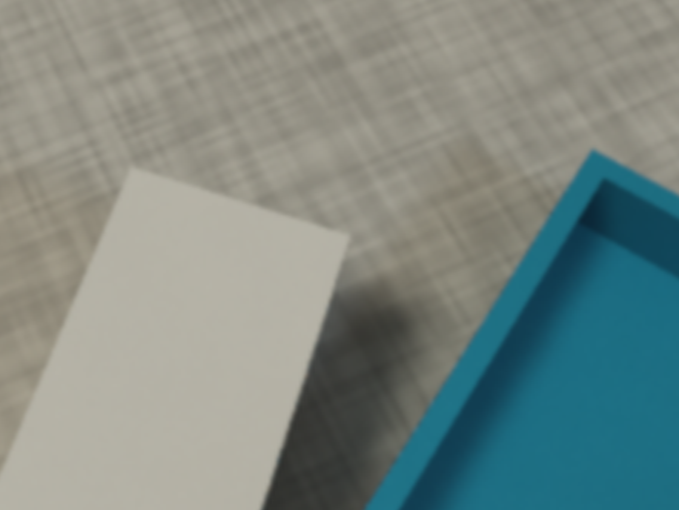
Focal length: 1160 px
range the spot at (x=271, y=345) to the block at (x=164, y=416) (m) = 0.026
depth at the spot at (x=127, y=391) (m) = 0.226
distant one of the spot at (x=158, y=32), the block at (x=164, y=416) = spot at (x=158, y=32)
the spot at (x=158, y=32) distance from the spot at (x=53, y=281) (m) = 0.081
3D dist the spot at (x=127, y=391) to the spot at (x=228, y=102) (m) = 0.115
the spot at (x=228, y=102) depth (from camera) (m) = 0.317
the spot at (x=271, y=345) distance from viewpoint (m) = 0.234
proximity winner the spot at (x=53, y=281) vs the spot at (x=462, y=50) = spot at (x=53, y=281)
